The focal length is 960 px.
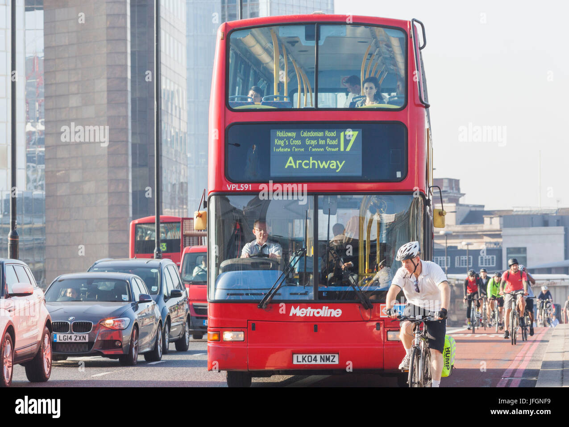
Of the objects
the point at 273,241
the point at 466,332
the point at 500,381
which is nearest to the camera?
the point at 273,241

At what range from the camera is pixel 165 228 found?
3993 cm

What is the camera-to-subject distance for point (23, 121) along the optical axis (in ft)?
236

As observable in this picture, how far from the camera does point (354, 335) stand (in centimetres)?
1052

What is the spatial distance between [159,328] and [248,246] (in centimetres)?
702

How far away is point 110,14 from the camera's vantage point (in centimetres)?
7129

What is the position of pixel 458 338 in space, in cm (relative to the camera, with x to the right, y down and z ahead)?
(456, 327, 2507)

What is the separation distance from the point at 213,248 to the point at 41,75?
65294 millimetres

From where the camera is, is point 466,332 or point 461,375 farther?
point 466,332

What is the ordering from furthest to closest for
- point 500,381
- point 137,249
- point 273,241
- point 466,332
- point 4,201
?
point 4,201, point 137,249, point 466,332, point 500,381, point 273,241

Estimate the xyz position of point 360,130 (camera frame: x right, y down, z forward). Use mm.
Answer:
(845, -927, 10673)

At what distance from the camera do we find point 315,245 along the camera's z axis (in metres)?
10.6

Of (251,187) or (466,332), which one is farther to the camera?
(466,332)

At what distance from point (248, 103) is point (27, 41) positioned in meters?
65.7

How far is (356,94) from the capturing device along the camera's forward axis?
36.0ft

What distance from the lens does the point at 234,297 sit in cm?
1061

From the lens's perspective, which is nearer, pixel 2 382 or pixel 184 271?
pixel 2 382

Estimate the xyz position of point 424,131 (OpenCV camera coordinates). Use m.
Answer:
(1.60, -0.93, 10.96)

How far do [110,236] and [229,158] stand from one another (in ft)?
197

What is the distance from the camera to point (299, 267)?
34.7ft

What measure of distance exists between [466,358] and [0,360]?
29.8 ft

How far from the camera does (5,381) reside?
11.1 m

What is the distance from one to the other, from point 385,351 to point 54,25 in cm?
6624
